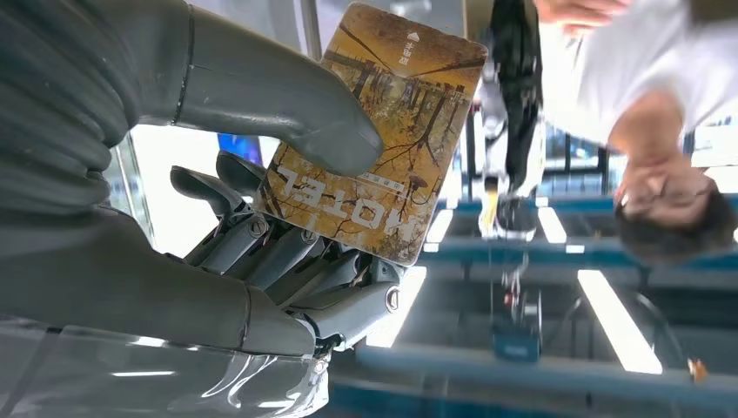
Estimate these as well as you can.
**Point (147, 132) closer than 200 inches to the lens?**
Yes.

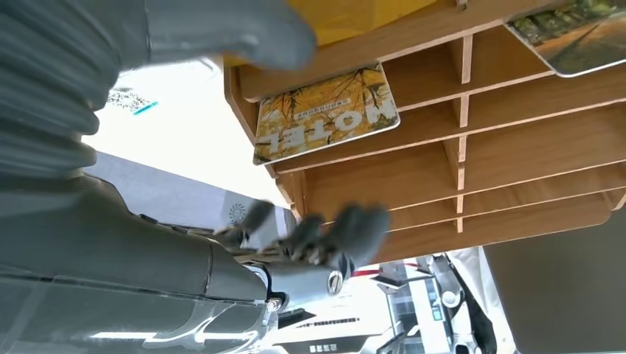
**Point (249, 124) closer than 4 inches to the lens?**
No.

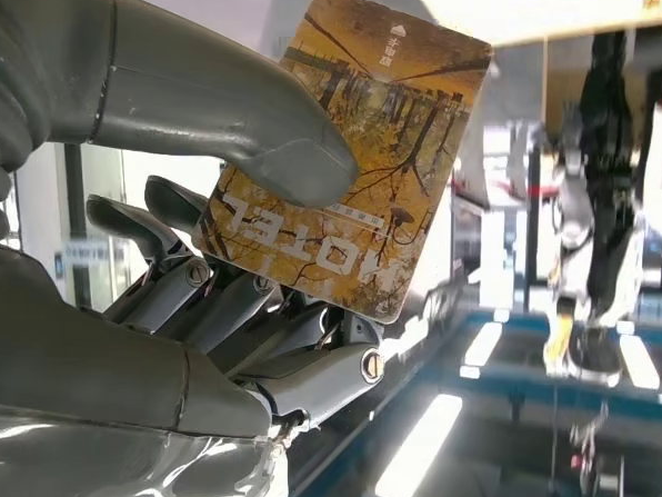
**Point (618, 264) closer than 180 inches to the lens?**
Yes.

